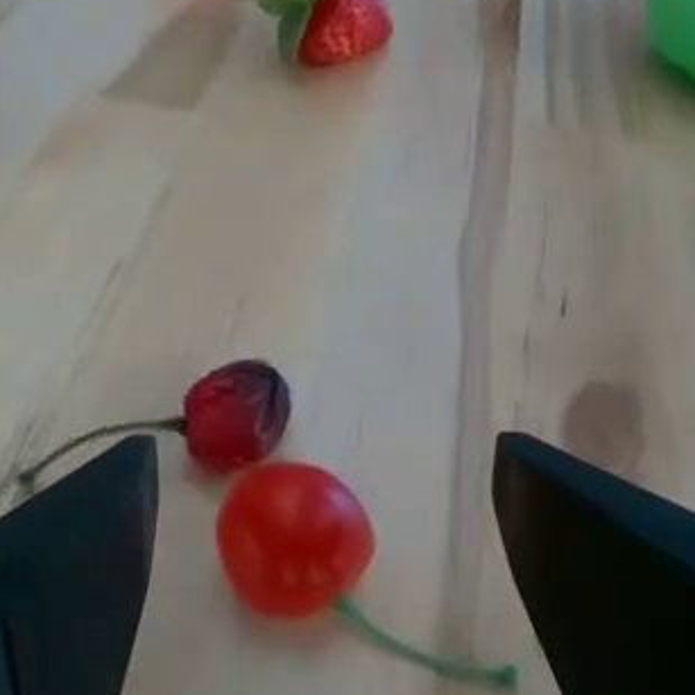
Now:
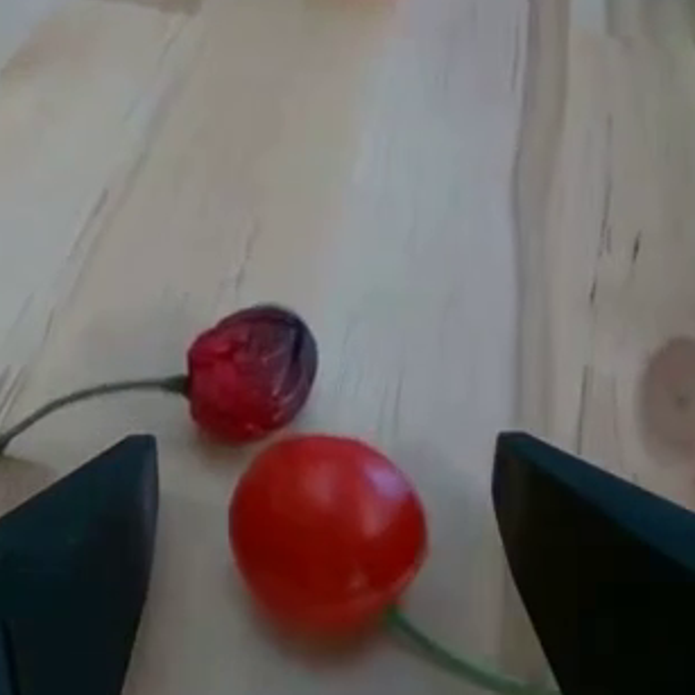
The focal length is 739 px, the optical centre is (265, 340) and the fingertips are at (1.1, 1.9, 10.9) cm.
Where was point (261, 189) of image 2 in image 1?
[249, 260]
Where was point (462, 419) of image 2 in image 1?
[411, 450]
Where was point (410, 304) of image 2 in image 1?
[371, 356]
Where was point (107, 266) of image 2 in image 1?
[120, 325]
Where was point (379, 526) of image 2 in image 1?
[336, 537]
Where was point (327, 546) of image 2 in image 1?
[294, 552]
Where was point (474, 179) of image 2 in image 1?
[428, 250]
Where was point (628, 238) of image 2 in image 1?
[557, 298]
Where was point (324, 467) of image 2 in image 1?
[293, 489]
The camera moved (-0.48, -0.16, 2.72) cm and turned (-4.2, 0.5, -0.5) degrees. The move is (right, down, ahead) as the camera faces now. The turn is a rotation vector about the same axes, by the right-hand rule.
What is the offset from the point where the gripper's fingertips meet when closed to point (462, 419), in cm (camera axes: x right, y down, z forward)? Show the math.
Same point in image 1: (411, 450)
Lens distortion: small
Corrected for the turn = (411, 450) rotated by (4.2, -0.5, 0.5) degrees = (402, 396)
Disparity in x = 402 − 462 = -60 px
Pixels from centre = 402 − 265 = 137 px
Depth = (focal length × move right − pixels from centre × move ahead) / disparity = (739 × (-0.48) − 137 × 2.72) / (-60) = (-354.72 − 372.64) / (-60) = -727.36 / (-60) = 12.1 cm
Right of the camera = (x − centre x) × depth / focal length = (462 − 265) × 12.1 / 739 = 3.2 cm
Down from the camera = (y − centre y) × depth / focal length = (419 − 340) × 12.1 / 739 = 1.3 cm
Offset = (right, down, depth) − fingertips = (3.2, 1.3, 12.1) − (1.1, 1.9, 10.9) = (2.1, -0.6, 1.2) cm
Between the fingers? maybe
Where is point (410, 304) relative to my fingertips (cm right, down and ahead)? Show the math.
Same point in image 1: (371, 356)
Lens distortion: small
Corrected for the turn = (371, 356) rotated by (4.2, -0.5, 0.5) degrees = (365, 303)
Disparity in x = 365 − 410 = -45 px
Pixels from centre = 365 − 265 = 100 px
Depth = (focal length × move right − pixels from centre × move ahead) / disparity = (739 × (-0.48) − 100 × 2.72) / (-45) = (-354.72 − 272) / (-45) = -626.72 / (-45) = 13.9 cm
Right of the camera = (x − centre x) × depth / focal length = (410 − 265) × 13.9 / 739 = 2.7 cm
Down from the camera = (y − centre y) × depth / focal length = (304 − 340) × 13.9 / 739 = -0.7 cm
Offset = (right, down, depth) − fingertips = (2.7, -0.7, 13.9) − (1.1, 1.9, 10.9) = (1.6, -2.6, 3.0) cm
Between the fingers? no
